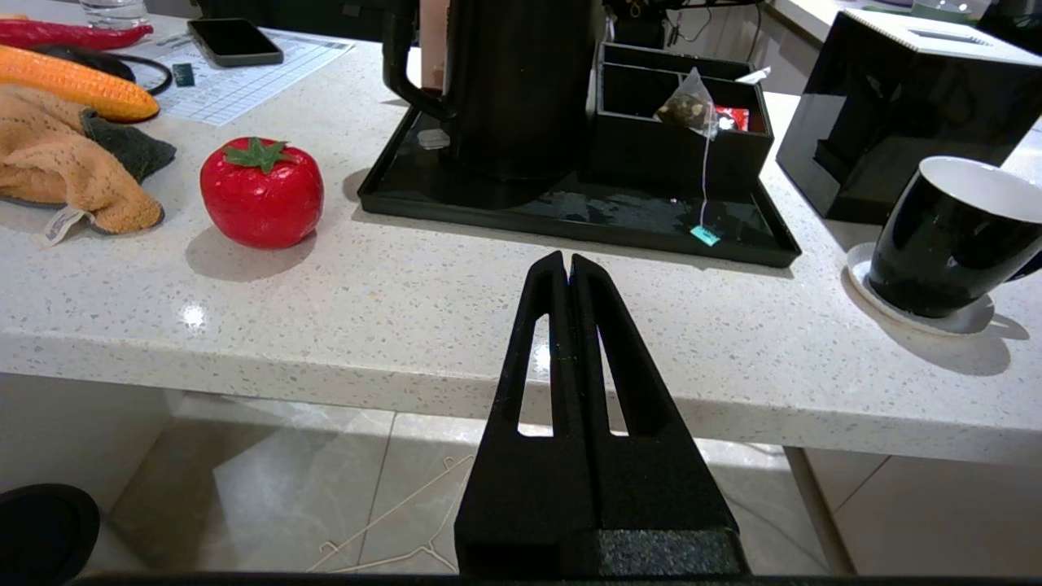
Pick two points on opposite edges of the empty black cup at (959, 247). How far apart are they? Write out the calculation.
True span ≈ 11.7 cm
Endpoints: (929, 318), (993, 168)
Span in pixels = √((993 - 929)² + (318 - 168)²) = 163 px
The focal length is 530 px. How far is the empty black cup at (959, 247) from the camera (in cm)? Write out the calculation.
Depth = focal length · true span / span in pixels = 530 · 11.7 / 163 = 38.0 cm
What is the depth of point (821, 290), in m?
0.411
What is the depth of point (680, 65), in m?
0.576
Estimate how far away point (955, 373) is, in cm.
35.8
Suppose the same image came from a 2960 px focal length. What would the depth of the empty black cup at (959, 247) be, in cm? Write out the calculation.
Depth = focal length · true span / span in pixels = 2960 · 11.7 / 163 = 212.5 cm
